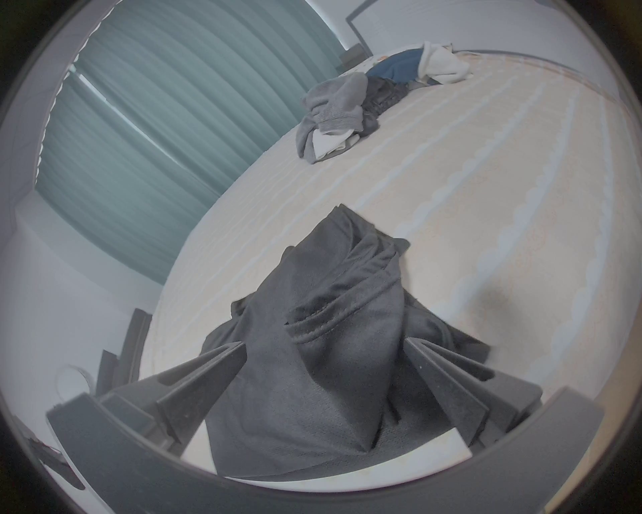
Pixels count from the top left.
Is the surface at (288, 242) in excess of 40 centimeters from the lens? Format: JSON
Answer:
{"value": false}
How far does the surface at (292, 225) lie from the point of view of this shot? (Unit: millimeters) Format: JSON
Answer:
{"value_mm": 276}
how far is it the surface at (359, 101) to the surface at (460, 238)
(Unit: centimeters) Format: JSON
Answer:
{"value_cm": 37.2}
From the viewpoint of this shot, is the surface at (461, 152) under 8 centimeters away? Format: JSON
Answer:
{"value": false}
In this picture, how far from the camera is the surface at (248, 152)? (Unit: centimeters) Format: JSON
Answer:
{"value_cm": 128.7}
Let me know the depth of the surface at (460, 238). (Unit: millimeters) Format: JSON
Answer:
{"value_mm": 117}
